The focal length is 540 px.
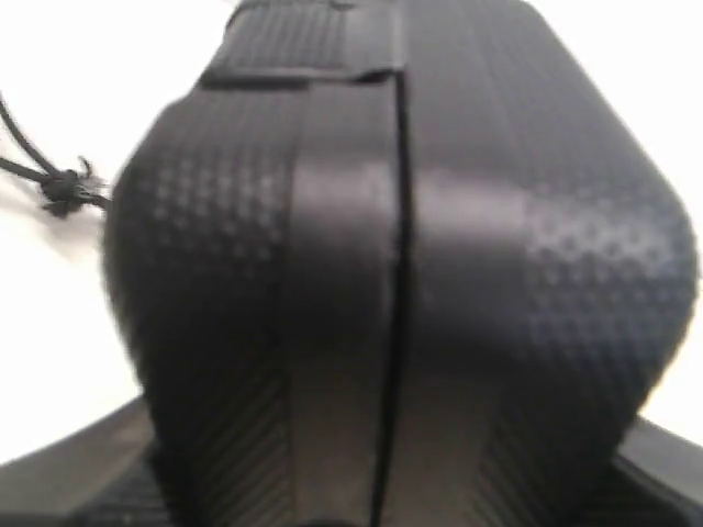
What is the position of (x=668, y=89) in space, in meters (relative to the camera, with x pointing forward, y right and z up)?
(0.420, 0.244, 0.117)

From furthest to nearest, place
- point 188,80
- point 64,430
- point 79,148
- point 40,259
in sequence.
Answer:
1. point 188,80
2. point 79,148
3. point 40,259
4. point 64,430

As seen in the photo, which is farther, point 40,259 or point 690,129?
point 690,129

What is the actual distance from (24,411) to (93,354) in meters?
0.040

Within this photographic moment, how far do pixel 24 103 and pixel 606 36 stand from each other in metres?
0.433

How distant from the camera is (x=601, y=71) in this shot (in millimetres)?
433

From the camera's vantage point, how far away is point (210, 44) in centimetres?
50.7

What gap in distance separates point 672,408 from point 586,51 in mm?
276

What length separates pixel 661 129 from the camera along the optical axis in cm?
43.8

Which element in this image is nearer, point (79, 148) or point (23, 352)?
point (23, 352)

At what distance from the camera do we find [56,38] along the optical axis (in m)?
0.442

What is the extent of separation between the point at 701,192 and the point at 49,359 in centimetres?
49.0

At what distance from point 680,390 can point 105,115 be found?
1.547 feet

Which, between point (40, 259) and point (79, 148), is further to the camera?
point (79, 148)

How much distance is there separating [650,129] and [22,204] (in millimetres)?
460

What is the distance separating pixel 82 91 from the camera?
0.411m

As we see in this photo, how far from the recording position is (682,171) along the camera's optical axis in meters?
0.451

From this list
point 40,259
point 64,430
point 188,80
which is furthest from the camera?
point 188,80

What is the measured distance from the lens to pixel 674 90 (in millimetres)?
418

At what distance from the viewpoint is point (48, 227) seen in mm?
325

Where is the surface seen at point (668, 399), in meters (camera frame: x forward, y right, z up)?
(0.396, 0.230, -0.114)

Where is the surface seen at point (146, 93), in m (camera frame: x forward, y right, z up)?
(0.432, -0.161, 0.117)

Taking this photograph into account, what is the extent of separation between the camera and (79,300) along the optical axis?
0.302 meters
